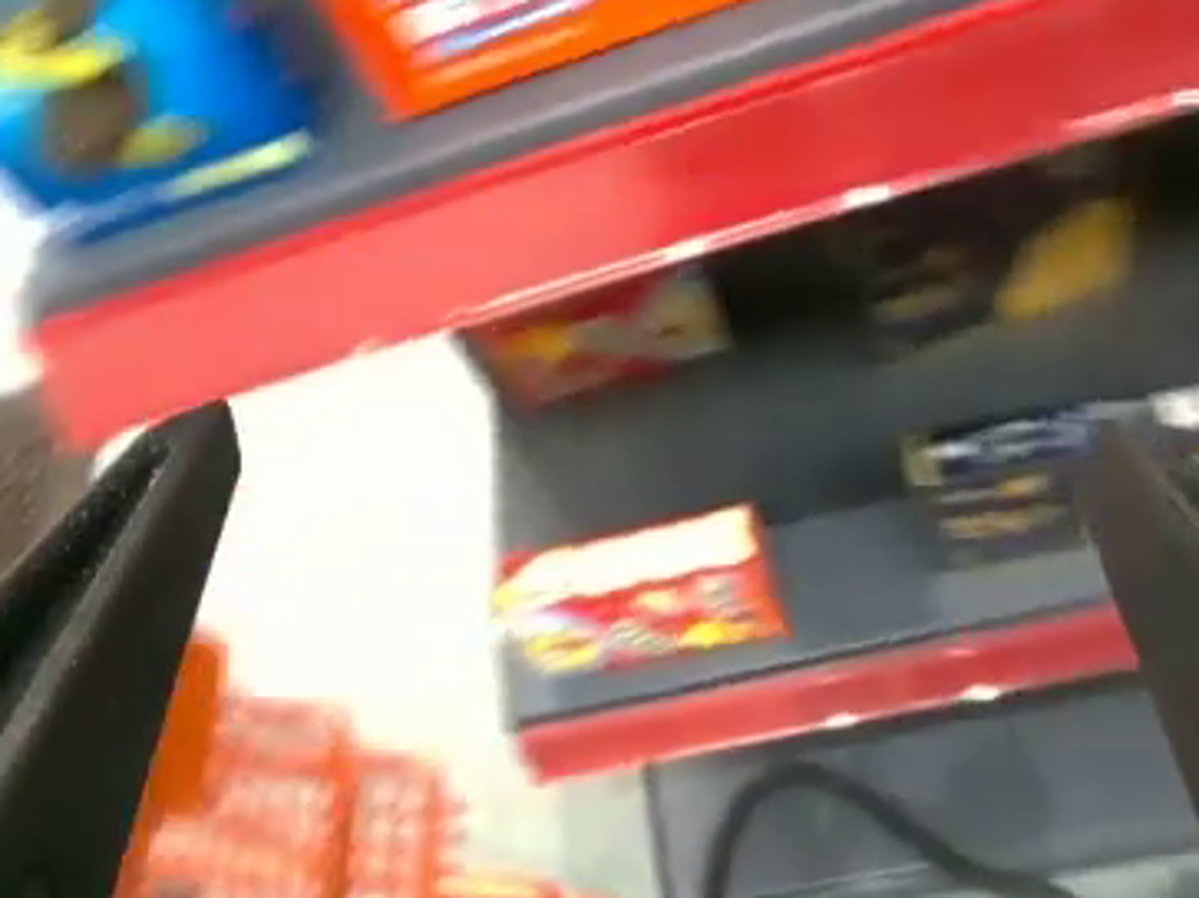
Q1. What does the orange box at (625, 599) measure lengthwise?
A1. 168 mm

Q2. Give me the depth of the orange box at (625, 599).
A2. 662 mm

